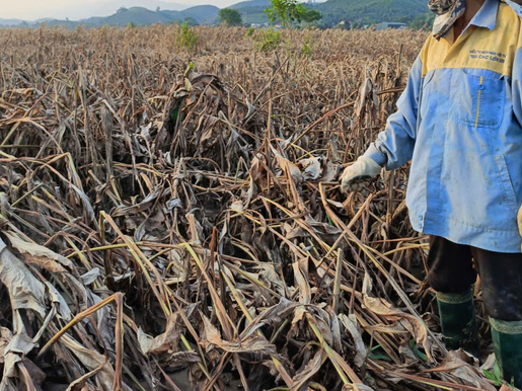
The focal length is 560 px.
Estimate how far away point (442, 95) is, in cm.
177.1
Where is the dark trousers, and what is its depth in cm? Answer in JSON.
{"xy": [492, 272], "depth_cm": 170.5}
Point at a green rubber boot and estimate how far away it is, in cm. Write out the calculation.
Location: (458, 321)
Edges: (452, 294), (469, 353)
Apparent size = √((469 − 452)² + (353 − 294)²) = 61 px
Actual size ≈ 20.8 cm
Distance from the camera = focal length × actual size ÷ apparent size = 560 × 20.8 ÷ 61 = 191.0 cm
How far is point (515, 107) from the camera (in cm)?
160.8
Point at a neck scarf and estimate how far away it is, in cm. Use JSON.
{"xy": [450, 0], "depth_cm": 171.5}
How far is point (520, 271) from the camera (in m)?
1.688
